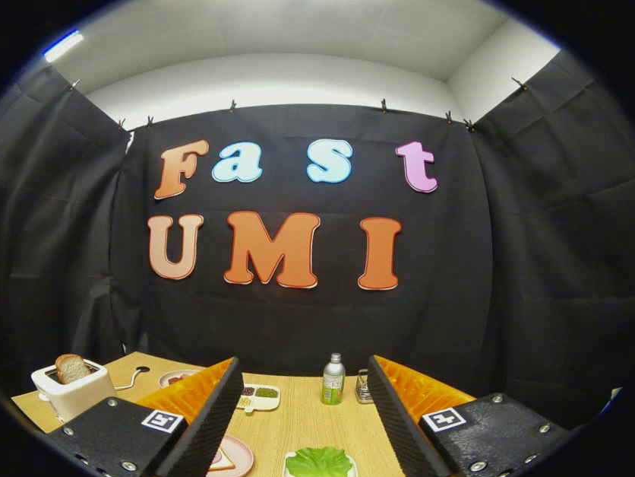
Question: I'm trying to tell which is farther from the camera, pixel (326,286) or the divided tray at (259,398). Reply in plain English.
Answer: Of pixel (326,286) and the divided tray at (259,398), the camera is farther from pixel (326,286).

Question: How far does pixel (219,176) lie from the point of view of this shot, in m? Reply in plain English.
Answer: From the lens, pixel (219,176) is about 1.030 meters away.

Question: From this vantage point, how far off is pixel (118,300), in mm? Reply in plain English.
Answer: The camera is separated from pixel (118,300) by 923 millimeters.

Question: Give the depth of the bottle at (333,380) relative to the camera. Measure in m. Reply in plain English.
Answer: The bottle at (333,380) is at a depth of 0.567 meters.

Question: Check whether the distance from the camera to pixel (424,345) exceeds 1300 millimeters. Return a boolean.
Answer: false

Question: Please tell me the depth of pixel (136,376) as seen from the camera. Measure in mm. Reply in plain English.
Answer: The depth of pixel (136,376) is 552 millimeters.

